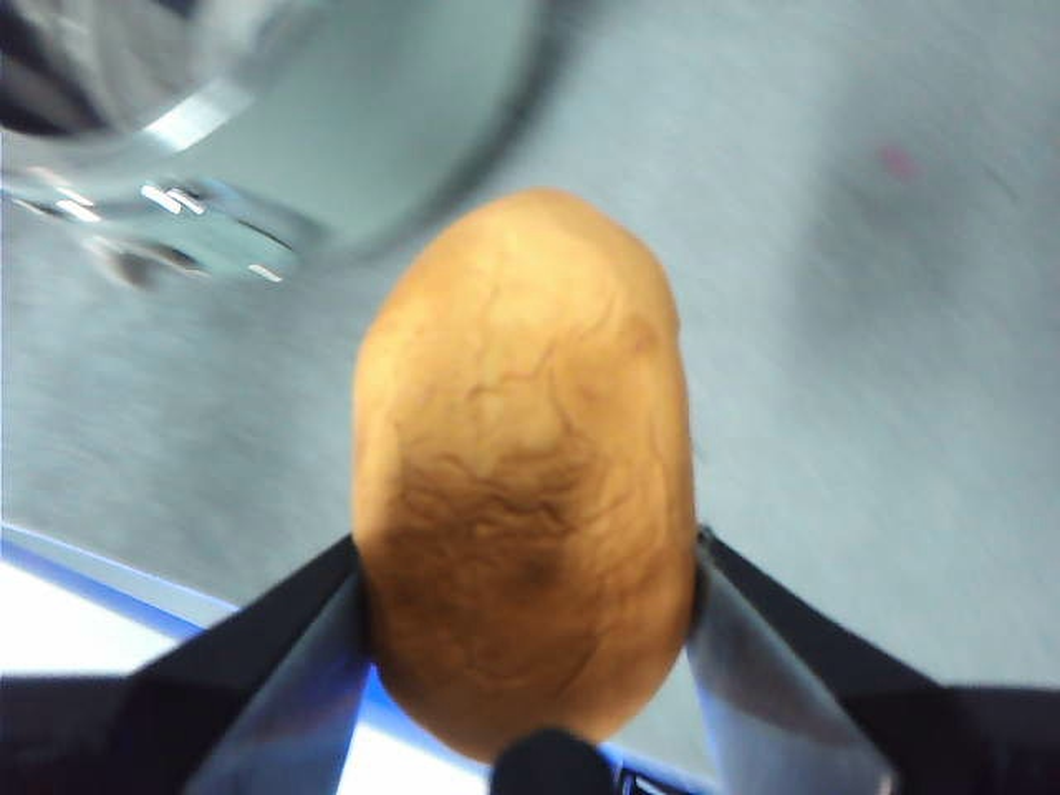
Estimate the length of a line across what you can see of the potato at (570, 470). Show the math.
True size: about 4.8 cm
Endpoints: (353, 485), (692, 463)
Apparent size = sqrt((692 - 353)^2 + (485 - 463)^2) = 340 px
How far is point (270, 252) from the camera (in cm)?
28.3
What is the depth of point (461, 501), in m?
0.095
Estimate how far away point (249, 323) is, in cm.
37.1
